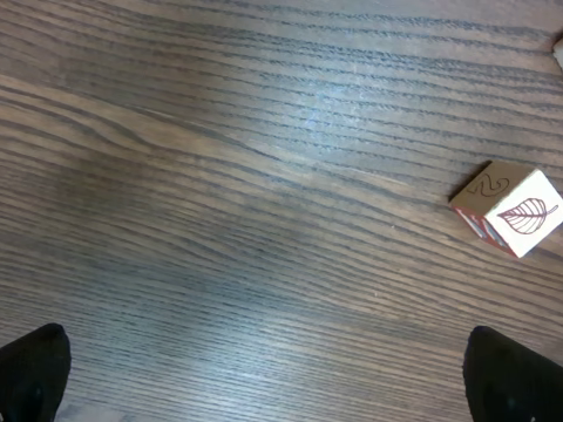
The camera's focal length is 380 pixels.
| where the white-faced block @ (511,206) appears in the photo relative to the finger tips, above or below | Above. |
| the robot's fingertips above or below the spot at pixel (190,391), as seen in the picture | Above. |
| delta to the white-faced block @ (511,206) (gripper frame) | 10.9 cm right, 0.2 cm up, 7.8 cm forward. |
